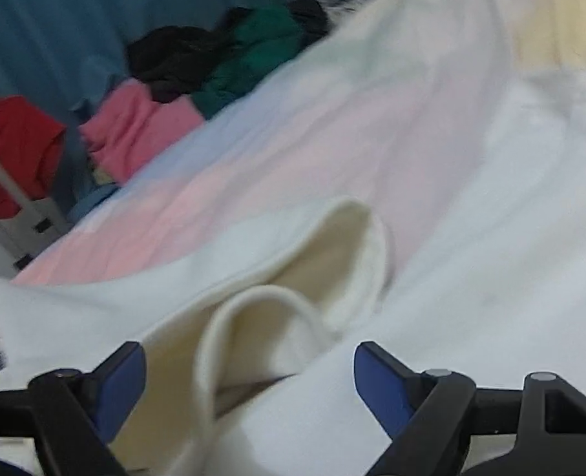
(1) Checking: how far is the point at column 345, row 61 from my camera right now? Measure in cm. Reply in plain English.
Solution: 47.2 cm from the camera.
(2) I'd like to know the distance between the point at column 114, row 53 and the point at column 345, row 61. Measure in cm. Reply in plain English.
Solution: About 119.9 cm apart.
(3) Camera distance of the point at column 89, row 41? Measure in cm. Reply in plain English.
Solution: Around 135.7 cm.
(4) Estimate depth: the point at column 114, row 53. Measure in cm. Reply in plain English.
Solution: About 140.5 cm from the camera.
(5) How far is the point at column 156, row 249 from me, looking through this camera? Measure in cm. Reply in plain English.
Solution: Around 37.4 cm.
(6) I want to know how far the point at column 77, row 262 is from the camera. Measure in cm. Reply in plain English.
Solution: 41.5 cm, roughly.
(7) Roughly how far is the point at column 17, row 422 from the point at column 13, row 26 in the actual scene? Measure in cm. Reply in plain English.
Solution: Just about 157.0 cm.
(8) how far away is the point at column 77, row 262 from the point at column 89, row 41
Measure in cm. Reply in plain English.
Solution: It comes to 123.3 cm.
